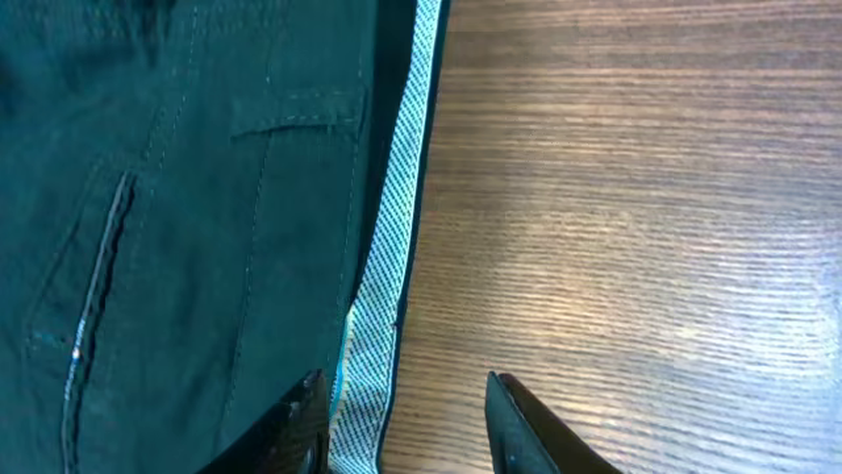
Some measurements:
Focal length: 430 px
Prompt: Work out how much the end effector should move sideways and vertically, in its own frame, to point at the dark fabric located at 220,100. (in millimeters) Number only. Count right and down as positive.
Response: (-89, -47)

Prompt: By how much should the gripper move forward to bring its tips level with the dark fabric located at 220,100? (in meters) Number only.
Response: 0.126

